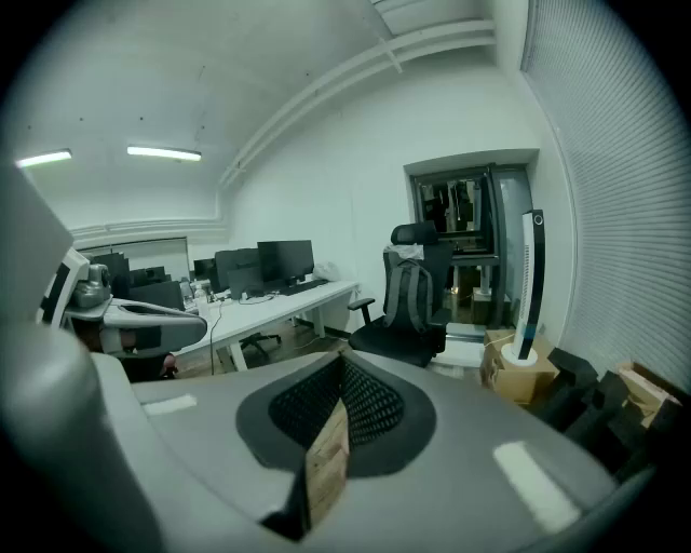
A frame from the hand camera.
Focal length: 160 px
| camera depth of pixel (463, 224) | 1.4m |
| camera depth of pixel (233, 202) | 3.3m |
| camera depth of pixel (289, 224) | 2.2m |
| camera depth of pixel (361, 231) | 1.6m |
| camera depth of pixel (313, 248) | 2.0m |
| camera depth of pixel (322, 216) | 1.8m |
| pixel (207, 190) range from camera | 2.6m |
| pixel (463, 224) to pixel (361, 231) dist | 1.0m |
